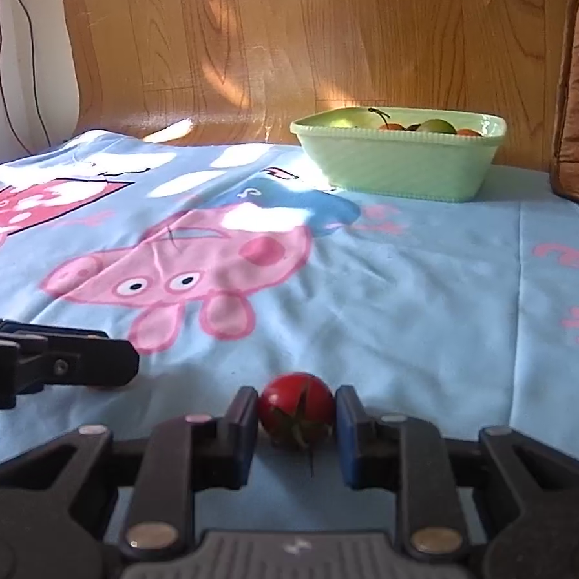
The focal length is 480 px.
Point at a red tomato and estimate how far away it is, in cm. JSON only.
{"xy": [295, 408], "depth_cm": 13.4}
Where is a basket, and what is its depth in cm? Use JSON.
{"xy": [402, 154], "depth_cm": 34.1}
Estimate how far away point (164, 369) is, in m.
0.198
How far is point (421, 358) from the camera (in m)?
0.191
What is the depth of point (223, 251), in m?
0.297
